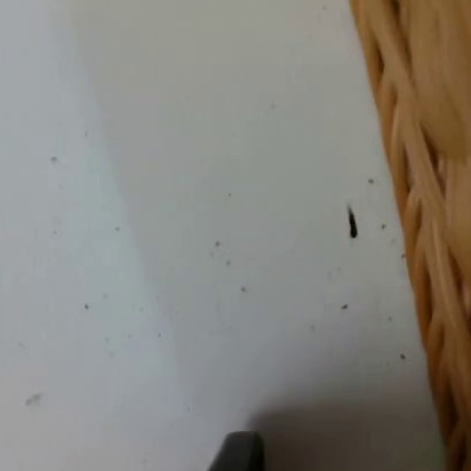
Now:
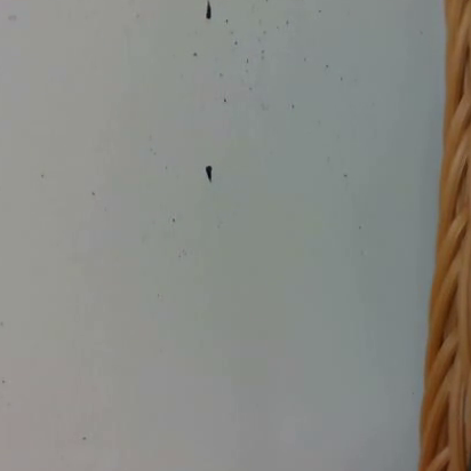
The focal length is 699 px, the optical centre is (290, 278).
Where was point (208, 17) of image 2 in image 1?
[351, 229]
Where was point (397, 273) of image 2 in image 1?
out of view
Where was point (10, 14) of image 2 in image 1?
[21, 392]
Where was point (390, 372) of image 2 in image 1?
out of view
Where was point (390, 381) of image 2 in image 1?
out of view
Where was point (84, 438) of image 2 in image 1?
out of view
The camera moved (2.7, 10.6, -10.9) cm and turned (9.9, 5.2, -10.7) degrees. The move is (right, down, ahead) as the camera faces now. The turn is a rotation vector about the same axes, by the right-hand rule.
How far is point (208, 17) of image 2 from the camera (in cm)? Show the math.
In image 1: (351, 229)
Lens distortion: small
Without the rotation = (351, 229) rotated by (-9.9, -5.2, 10.7) degrees = (284, 356)
Disparity in y = 356 - 17 = 339 px
Pixels from centre = 356 - 278 = 78 px
Depth = (focal length × move down - pixels from centre × move ahead) / disparity = (699 × 10.6 - 78 × (-10.9)) / 339 = (7409.4 - (-850.2)) / 339 = 8259.6 / 339 = 24.4 cm
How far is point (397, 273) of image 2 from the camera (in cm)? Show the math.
In image 1: out of view, so can't triangulate
Depth by eye ≈ 28.3 cm
